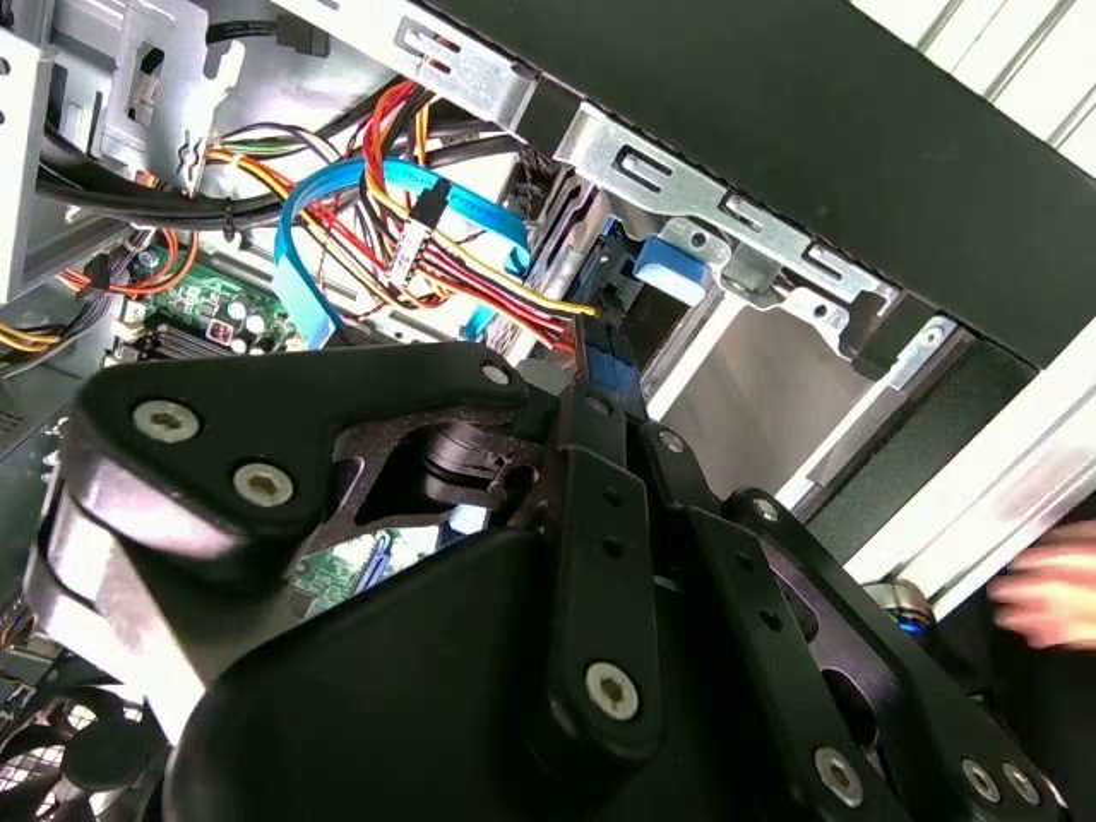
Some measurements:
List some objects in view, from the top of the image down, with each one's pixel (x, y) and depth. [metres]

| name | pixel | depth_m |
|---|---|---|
| black cable | [225, 31] | 0.255 |
| black cable | [468, 129] | 0.222 |
| black cable | [499, 144] | 0.227 |
| black cable | [67, 161] | 0.195 |
| black cable | [199, 213] | 0.245 |
| white cable connector | [413, 238] | 0.148 |
| green circuit board | [221, 309] | 0.313 |
| blue ribbon cable | [312, 314] | 0.127 |
| green circuit board | [322, 581] | 0.402 |
| black cooling fan | [101, 766] | 0.325 |

